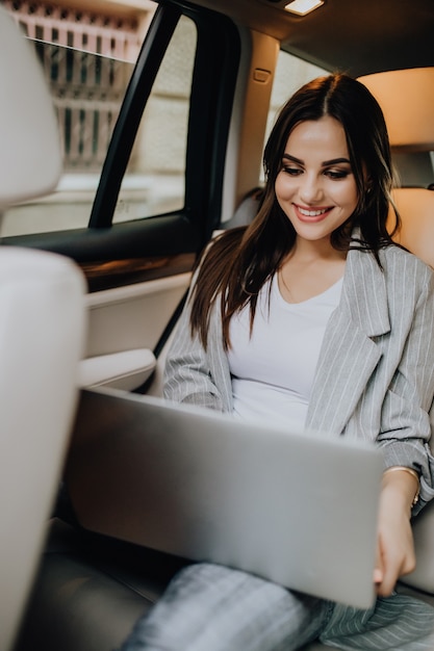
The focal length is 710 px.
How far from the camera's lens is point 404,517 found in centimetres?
104

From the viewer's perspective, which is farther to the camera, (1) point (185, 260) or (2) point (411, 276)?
(1) point (185, 260)

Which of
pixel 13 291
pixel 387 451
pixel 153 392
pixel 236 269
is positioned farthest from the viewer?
pixel 153 392

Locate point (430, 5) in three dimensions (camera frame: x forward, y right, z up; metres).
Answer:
(1.59, 0.48, 0.72)

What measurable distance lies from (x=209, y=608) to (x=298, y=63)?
1.67m

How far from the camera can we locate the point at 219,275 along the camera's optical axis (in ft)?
4.96

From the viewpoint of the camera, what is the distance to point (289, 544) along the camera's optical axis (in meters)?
0.81

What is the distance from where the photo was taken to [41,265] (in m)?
0.68

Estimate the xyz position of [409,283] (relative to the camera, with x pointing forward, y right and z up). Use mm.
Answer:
(1314, 356, 78)

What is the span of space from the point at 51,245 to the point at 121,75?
86 cm

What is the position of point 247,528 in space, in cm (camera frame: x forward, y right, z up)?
(83, 4, -24)

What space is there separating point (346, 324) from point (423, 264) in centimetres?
21

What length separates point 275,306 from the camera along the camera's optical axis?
141cm

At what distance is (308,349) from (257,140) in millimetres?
1026

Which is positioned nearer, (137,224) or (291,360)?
(291,360)

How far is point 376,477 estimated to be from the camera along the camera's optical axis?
723mm

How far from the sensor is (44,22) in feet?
9.93

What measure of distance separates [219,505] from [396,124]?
3.09ft

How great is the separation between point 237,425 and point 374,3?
1.30 meters

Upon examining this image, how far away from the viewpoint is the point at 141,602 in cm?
104

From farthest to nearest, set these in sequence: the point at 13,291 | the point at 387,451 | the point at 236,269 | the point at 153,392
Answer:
the point at 153,392 > the point at 236,269 > the point at 387,451 > the point at 13,291

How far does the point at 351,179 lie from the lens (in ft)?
4.41
